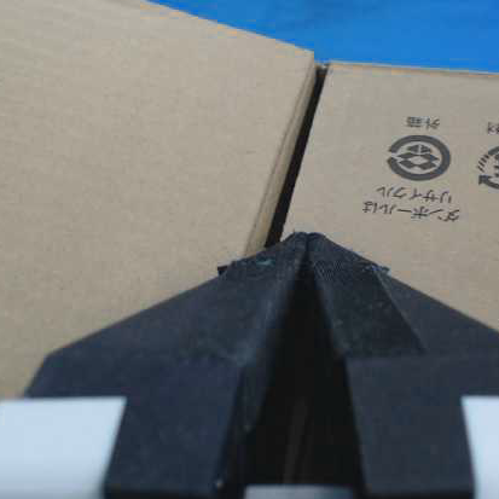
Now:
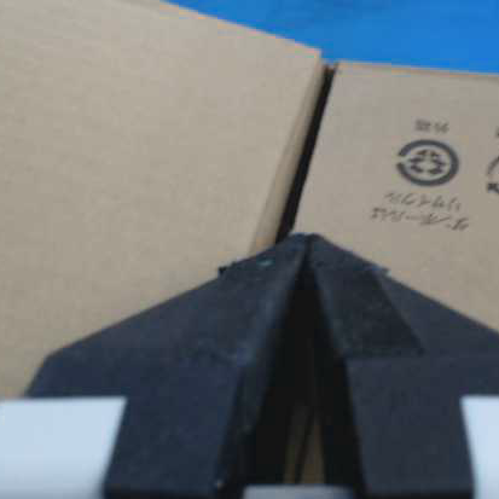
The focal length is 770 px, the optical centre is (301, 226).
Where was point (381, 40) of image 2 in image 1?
[376, 40]
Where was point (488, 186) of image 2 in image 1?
[479, 179]
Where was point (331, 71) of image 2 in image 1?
[323, 71]
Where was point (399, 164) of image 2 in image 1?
[390, 160]
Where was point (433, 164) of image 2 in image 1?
[424, 159]
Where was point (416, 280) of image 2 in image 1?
[408, 273]
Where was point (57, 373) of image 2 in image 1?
on the gripper
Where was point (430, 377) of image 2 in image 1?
on the gripper
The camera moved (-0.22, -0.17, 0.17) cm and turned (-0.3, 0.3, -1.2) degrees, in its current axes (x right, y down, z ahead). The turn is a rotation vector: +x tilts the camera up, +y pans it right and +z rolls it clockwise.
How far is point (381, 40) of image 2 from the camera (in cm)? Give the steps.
Match in image 1: (376, 40)
Lens distortion: small
Corrected for the turn = (376, 40) rotated by (0.3, -0.3, 1.2) degrees = (376, 37)
Shift in x = 376 − 381 = -5 px, too small to triangulate
Depth ≈ 37.5 cm
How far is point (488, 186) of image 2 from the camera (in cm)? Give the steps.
Match in image 1: (479, 179)
Lens distortion: small
Corrected for the turn = (479, 179) rotated by (0.3, -0.3, 1.2) degrees = (476, 179)
Shift in x = 476 − 488 = -12 px
Pixels from centre = 476 − 301 = 175 px
Depth = (focal length × move right − pixels from centre × move ahead) ÷ shift = (770 × (-0.22) − 175 × 0.17) ÷ (-12) = (-169.4 − 29.75) ÷ (-12) = -199.15 ÷ (-12) = 16.6 cm
